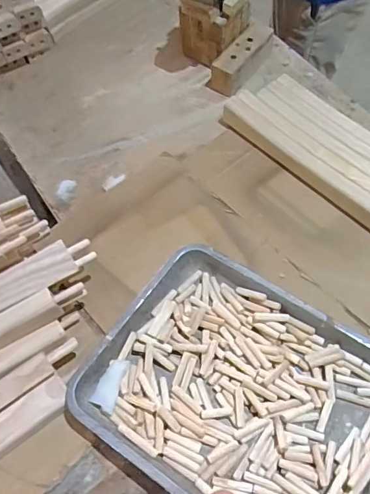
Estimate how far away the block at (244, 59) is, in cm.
91.0
